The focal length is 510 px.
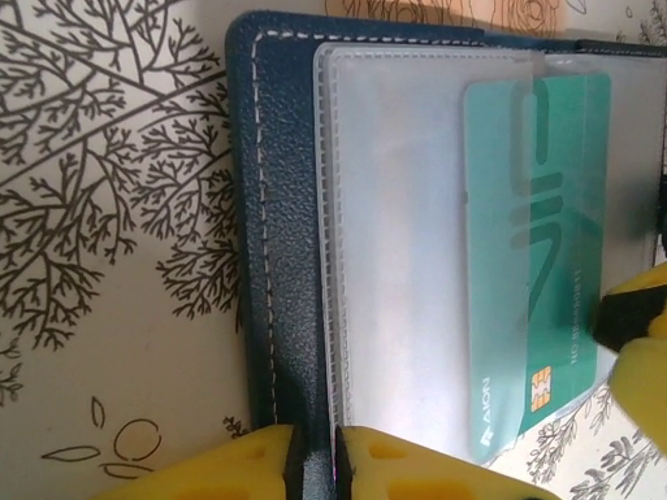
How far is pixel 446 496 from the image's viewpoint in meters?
0.070

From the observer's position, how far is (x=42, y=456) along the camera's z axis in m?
0.069

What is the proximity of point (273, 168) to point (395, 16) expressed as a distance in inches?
1.68

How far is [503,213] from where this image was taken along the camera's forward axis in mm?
113

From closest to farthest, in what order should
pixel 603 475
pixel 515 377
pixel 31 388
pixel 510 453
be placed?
pixel 31 388, pixel 515 377, pixel 510 453, pixel 603 475

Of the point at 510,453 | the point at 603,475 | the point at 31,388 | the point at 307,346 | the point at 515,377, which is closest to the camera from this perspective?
the point at 31,388

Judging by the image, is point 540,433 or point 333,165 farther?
point 540,433

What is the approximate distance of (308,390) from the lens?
0.090 meters

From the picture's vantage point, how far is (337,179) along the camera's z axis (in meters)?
0.087

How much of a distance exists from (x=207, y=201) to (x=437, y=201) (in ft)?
0.148

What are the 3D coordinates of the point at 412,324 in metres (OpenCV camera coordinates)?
(0.016, 0.015, 0.101)

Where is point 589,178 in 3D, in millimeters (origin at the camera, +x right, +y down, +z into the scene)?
(68, -19, 137)

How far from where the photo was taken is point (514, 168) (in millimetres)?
113

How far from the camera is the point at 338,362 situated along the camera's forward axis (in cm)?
9.2

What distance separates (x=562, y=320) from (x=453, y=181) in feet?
0.195

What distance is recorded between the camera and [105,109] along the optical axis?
0.225 feet

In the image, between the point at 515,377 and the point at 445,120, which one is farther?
the point at 515,377

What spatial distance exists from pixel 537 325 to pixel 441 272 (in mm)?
41

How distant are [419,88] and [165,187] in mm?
49

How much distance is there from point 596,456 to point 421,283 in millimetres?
139

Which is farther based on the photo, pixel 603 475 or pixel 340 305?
pixel 603 475

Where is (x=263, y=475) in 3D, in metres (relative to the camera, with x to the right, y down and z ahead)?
(-0.010, 0.031, 0.069)

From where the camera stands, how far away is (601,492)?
0.199 m
